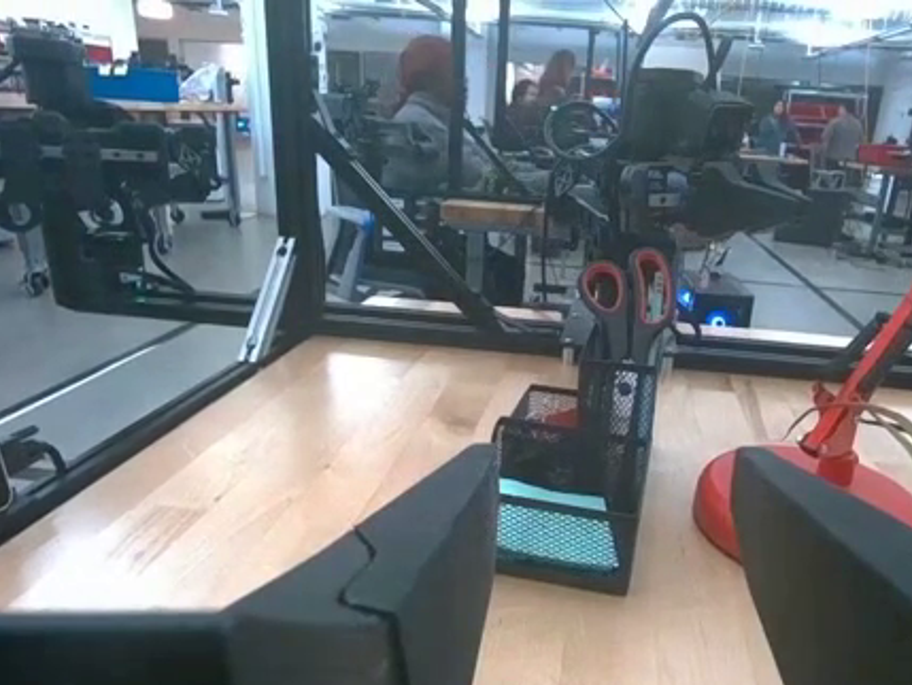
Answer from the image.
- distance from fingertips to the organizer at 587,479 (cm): 37.0
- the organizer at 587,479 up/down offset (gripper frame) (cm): down 17.4
